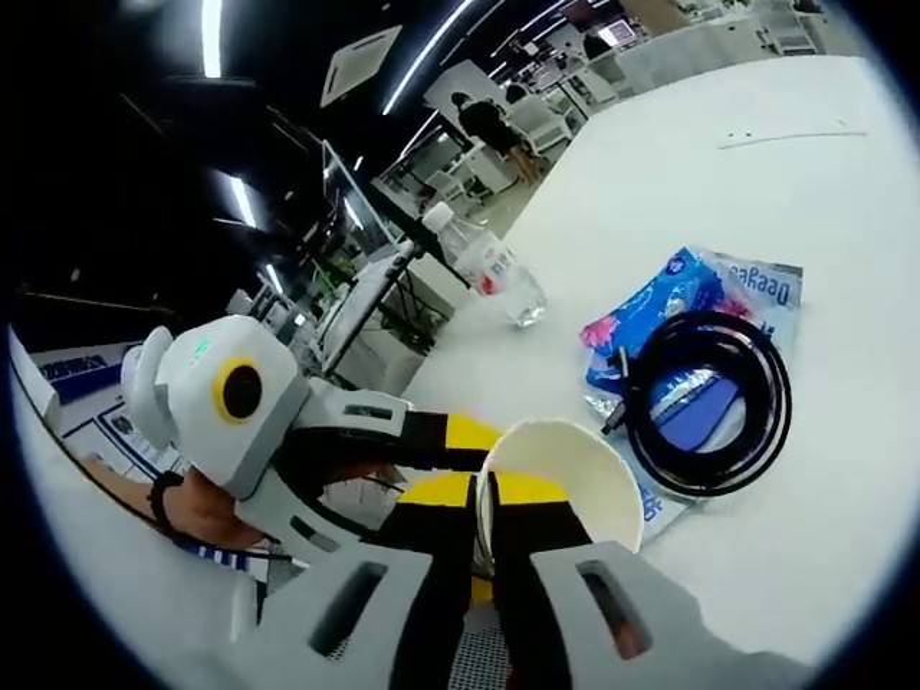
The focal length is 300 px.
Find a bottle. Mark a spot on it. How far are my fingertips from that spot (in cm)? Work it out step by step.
Where the fingertips would meet: at (498, 460), depth ~ 12.8 cm
Bottle: at (480, 258), depth ~ 30.8 cm
Forward = object depth - fingertip depth = 30.8 - 12.8 = 18.0 cm
Right of the fingertips ~ -0.3 cm
Down from the fingertips ~ -13.7 cm
Straight-line distance = sqrt(forward**2 + right**2 + down**2) = sqrt(18.0**2 + (-0.3)**2 + (-13.7)**2) = 22.6 cm
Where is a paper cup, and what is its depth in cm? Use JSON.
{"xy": [551, 449], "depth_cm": 12.0}
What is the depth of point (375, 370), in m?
1.704
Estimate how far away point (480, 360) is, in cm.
40.0
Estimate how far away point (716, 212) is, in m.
0.230
